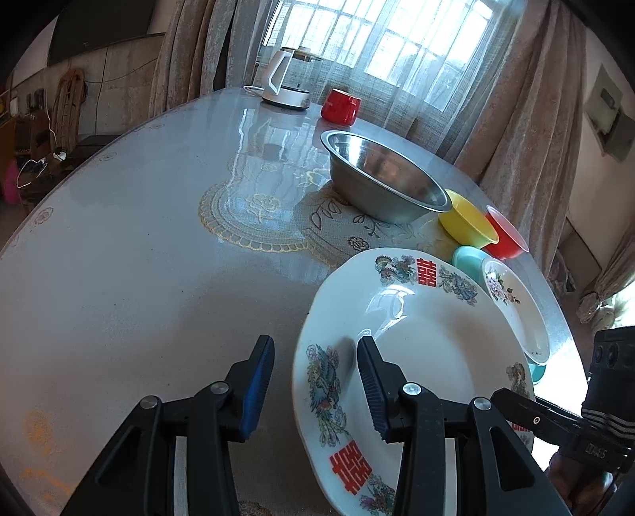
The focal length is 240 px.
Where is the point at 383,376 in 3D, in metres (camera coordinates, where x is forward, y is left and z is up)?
(0.086, -0.026, -0.038)

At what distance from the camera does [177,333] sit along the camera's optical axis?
117mm

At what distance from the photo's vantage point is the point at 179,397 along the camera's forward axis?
9.7 centimetres

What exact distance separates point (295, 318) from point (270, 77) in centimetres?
55.1

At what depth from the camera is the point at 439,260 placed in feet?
0.59

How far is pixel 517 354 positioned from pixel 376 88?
1109 millimetres

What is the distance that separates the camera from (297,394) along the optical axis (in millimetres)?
84

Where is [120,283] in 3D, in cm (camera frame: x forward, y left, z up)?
(12.0, 12.5, -0.4)

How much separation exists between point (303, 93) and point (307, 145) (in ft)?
0.91

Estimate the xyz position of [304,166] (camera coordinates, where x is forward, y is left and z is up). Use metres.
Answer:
(0.294, 0.015, 0.143)

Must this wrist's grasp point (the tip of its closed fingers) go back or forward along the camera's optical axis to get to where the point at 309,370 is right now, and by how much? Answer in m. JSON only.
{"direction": "back", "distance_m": 0.036}

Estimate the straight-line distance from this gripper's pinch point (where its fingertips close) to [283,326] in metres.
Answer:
0.02

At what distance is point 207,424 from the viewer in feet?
0.19

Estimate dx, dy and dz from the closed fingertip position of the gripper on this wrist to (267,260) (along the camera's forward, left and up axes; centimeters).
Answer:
(4.2, 3.4, 4.7)

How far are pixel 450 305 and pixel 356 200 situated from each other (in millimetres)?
142

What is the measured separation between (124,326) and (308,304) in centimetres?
11.8

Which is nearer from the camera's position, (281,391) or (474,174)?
(281,391)

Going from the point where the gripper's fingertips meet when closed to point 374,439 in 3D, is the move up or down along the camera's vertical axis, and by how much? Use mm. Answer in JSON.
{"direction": "down", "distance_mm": 50}

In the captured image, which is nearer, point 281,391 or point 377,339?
point 281,391

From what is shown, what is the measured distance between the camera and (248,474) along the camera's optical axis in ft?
0.28

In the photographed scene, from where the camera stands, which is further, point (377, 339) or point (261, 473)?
point (377, 339)

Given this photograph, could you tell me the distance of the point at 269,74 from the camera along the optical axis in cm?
40.3

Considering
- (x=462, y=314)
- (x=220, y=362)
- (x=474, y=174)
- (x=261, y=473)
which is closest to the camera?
(x=261, y=473)

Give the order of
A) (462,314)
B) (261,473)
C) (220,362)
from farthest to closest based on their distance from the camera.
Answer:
(462,314), (220,362), (261,473)

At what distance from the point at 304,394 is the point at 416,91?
1225 mm

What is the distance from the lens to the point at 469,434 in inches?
2.16

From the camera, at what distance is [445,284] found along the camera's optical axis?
0.17 metres
